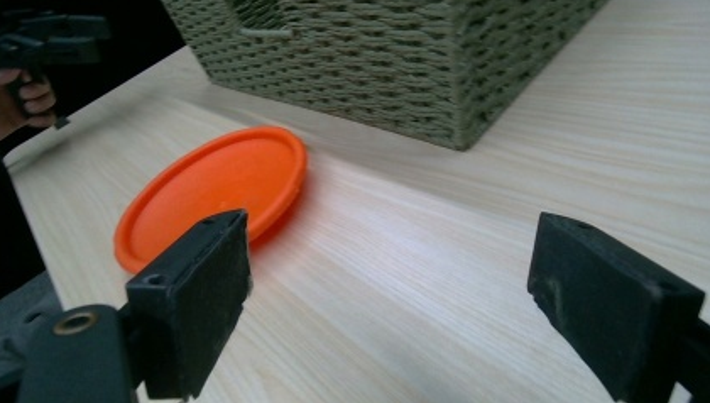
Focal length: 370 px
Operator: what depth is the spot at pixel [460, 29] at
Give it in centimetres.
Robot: Depth: 20 centimetres.
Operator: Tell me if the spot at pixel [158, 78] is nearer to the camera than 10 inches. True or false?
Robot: False.
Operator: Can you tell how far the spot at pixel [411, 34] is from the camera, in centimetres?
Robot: Around 21 centimetres.
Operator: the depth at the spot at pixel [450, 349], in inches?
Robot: 6 inches.
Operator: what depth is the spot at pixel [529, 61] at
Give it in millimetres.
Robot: It's roughly 262 millimetres from the lens.
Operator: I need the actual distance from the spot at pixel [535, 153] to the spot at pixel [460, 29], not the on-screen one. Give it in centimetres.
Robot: Approximately 9 centimetres.
